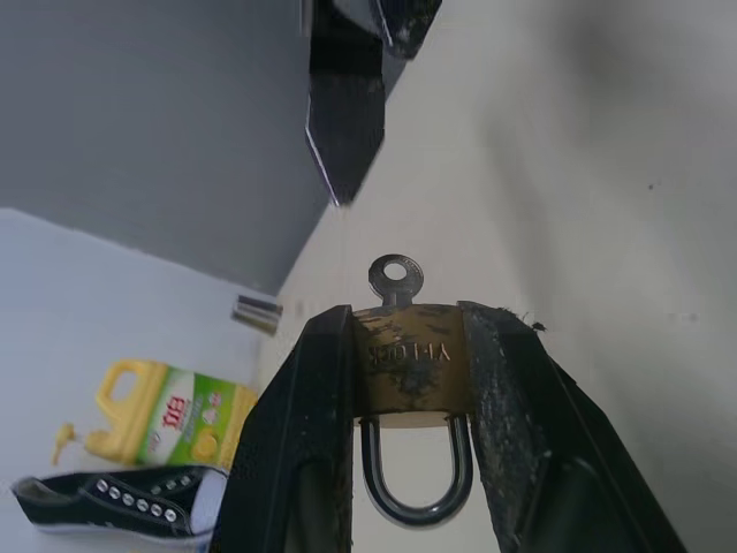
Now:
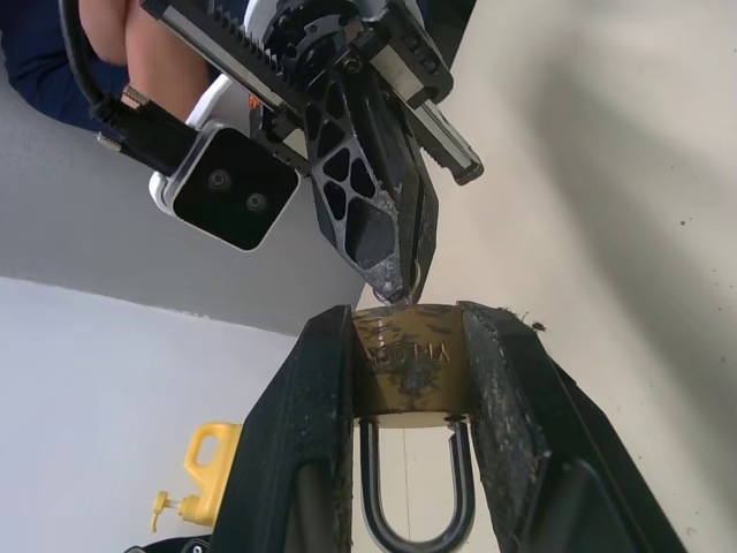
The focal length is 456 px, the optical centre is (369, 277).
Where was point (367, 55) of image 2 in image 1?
moved
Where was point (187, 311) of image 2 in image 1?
[116, 240]
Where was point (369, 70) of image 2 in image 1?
moved
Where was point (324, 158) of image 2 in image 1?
moved
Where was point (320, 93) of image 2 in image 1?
moved
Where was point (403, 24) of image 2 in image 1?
moved
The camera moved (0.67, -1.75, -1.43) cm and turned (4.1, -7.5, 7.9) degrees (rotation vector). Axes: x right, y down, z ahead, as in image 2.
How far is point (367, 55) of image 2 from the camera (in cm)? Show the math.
Same point in image 1: it moved, so can't triangulate
Depth by eye ≈ 13.1 cm
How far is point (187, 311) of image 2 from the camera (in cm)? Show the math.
Same point in image 1: (116, 240)
Lens distortion: small
Corrected for the turn = (116, 240) rotated by (-4.1, 7.5, -7.9) degrees = (189, 303)
Shift in y = 303 − 311 = -8 px, too small to triangulate
Depth by eye ≈ 88.5 cm
